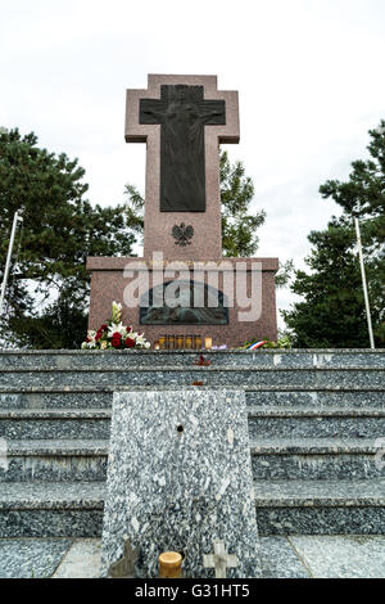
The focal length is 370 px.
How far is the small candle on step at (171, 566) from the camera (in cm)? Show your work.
Edge pixels: (170, 551), (170, 578)
Actual size: about 8.3 cm
Size in the image = 578 - 551 = 27 px
Depth = focal length * actual size / size in the image = 370 * 8.3 / 27 = 113.7 cm
